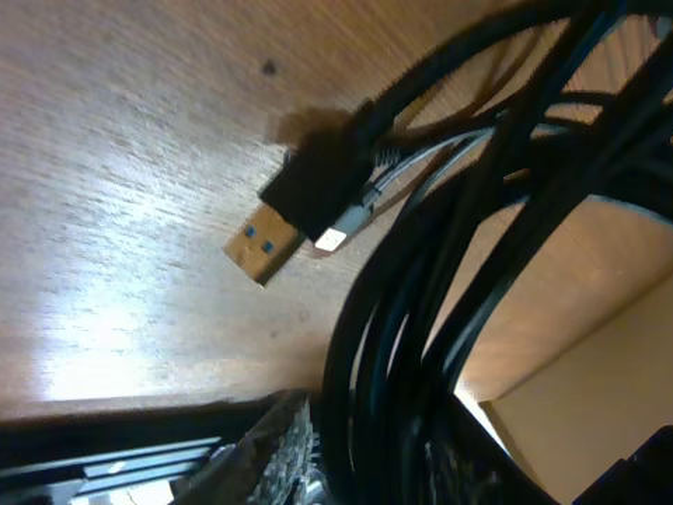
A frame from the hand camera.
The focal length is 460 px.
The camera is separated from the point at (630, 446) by 73.2 cm.
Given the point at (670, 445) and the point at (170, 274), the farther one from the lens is the point at (170, 274).
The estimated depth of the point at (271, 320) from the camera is 26.8 cm.
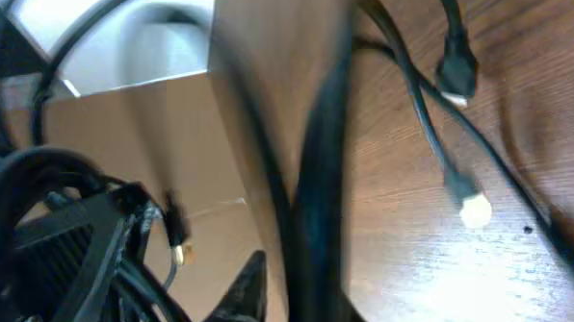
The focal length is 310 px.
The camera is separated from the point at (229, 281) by 87.3 cm.
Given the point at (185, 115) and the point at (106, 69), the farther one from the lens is the point at (185, 115).
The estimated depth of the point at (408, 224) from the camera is 28.7 cm.
